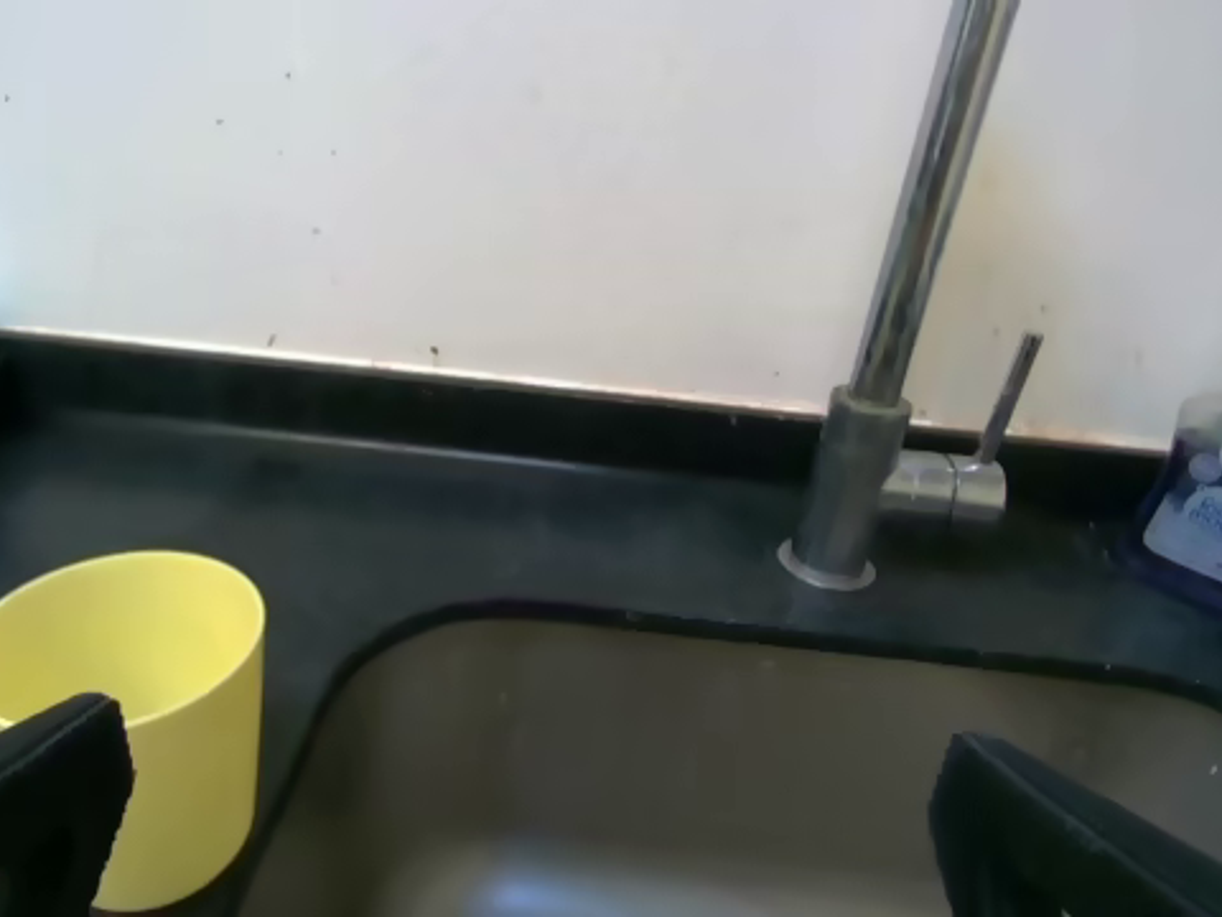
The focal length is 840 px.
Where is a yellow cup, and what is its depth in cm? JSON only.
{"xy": [136, 625], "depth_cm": 25.9}
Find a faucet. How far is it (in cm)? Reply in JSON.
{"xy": [871, 480], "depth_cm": 37.9}
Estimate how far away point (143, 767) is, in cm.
20.6
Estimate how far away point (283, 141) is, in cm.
44.3
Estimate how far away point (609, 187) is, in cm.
43.7
